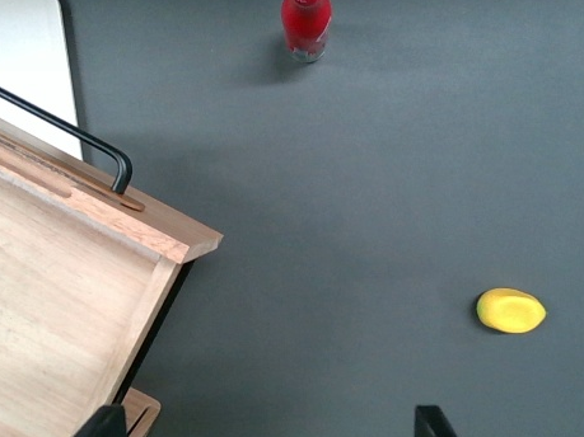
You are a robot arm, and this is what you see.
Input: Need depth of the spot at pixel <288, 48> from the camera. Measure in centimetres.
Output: Its depth is about 61.6 centimetres.
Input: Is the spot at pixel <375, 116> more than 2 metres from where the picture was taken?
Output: no
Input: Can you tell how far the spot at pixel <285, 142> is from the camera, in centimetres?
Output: Estimated at 63.7 centimetres.
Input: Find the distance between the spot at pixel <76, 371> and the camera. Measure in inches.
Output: Looks like 17.7 inches.
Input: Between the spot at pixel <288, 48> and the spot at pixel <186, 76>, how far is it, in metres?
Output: Roughly 0.134 metres in a straight line.
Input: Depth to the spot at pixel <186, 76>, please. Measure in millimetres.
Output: Estimated at 634 millimetres.
